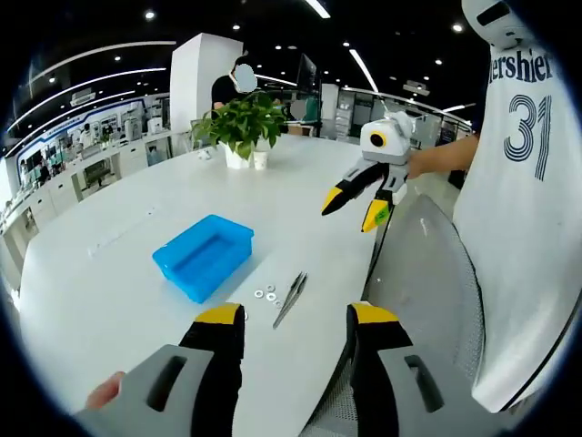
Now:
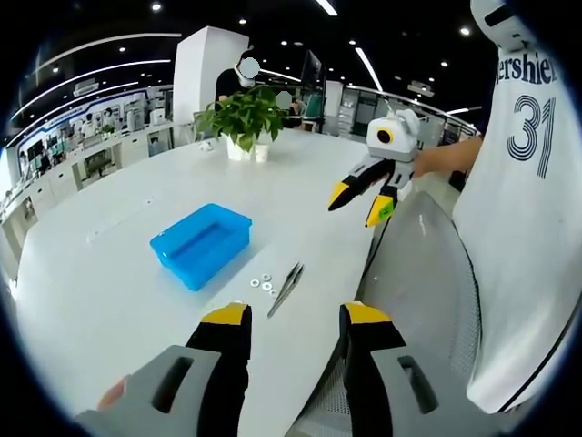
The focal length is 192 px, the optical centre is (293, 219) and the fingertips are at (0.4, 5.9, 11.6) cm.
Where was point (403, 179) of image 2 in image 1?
[397, 182]
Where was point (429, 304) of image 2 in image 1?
[433, 307]
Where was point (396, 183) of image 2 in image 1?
[391, 186]
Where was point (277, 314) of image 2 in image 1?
[282, 324]
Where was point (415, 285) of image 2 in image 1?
[418, 288]
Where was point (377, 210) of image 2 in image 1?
[373, 215]
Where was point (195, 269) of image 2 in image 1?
[198, 281]
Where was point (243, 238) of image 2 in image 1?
[245, 249]
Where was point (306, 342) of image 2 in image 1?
[312, 350]
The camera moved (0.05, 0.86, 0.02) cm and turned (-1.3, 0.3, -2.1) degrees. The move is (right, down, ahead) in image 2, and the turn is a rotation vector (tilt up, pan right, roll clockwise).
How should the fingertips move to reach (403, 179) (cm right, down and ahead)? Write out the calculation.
In image 1: (397, 182)
Lens distortion: too large to triangulate
Depth by eye ~ 24.2 cm
Right of the camera ~ 15.9 cm
Down from the camera ~ -5.8 cm
Offset = (right, down, depth) - fingertips = (15.9, -5.8, 24.2) - (0.4, 5.9, 11.6) = (15.5, -11.7, 12.6) cm
Is that point where the fingertips would close? no
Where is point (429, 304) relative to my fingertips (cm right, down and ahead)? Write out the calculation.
In image 1: (433, 307)
Lens distortion: too large to triangulate
Depth by eye ~ 19.1 cm
Right of the camera ~ 18.2 cm
Down from the camera ~ 11.3 cm
Offset = (right, down, depth) - fingertips = (18.2, 11.3, 19.1) - (0.4, 5.9, 11.6) = (17.8, 5.4, 7.5) cm
Is that point where the fingertips would close? no
